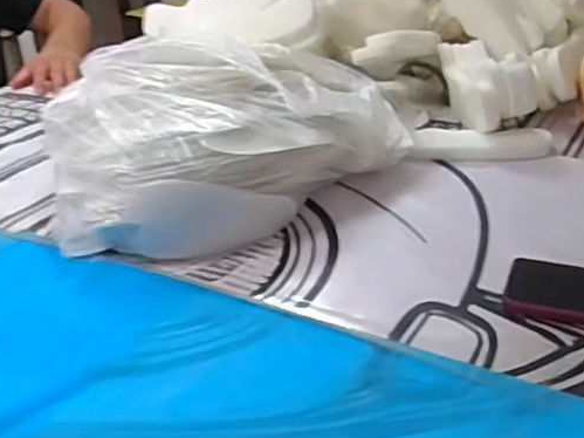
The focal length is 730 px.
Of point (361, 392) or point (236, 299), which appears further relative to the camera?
point (236, 299)

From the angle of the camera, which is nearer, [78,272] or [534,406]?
[534,406]

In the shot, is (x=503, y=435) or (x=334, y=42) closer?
(x=503, y=435)

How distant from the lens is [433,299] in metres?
0.695

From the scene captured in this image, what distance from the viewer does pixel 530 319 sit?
2.145ft

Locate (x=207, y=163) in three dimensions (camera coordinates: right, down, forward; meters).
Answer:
(-0.086, -0.058, 0.761)

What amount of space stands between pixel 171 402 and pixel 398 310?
0.226 metres

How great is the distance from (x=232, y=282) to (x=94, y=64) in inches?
13.85

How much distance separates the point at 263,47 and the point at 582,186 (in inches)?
16.88

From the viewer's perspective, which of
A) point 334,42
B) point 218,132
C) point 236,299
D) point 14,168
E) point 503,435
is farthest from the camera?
point 334,42

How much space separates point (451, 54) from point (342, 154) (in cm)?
34.4

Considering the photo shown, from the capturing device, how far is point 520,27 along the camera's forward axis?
1119 millimetres

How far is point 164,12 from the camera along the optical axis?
121.0cm

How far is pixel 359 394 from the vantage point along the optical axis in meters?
0.579

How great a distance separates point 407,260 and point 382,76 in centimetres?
51.2

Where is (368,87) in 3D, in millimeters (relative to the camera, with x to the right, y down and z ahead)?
(108, -184, 1002)

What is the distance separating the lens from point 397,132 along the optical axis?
933mm

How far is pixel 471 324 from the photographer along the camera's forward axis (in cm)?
65.6

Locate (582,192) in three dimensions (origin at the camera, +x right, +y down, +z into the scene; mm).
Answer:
(333, -30, 811)

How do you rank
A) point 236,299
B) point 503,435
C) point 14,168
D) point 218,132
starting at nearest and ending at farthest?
point 503,435
point 236,299
point 218,132
point 14,168

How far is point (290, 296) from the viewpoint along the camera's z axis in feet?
2.360

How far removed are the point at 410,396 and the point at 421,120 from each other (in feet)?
1.570

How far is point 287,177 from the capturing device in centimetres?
83.7
